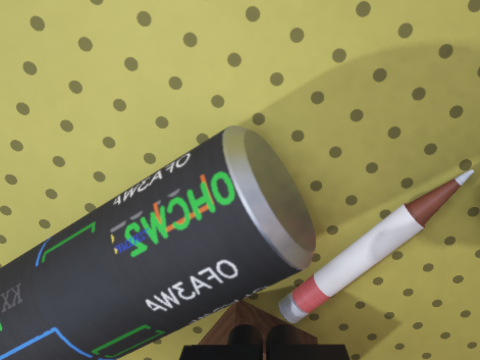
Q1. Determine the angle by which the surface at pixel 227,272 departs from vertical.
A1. roughly 84 degrees

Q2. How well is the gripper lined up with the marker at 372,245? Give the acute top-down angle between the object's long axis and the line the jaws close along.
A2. roughly 47 degrees

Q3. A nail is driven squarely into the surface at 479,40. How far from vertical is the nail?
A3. roughly 0 degrees

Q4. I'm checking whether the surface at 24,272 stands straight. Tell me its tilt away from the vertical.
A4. roughly 23 degrees

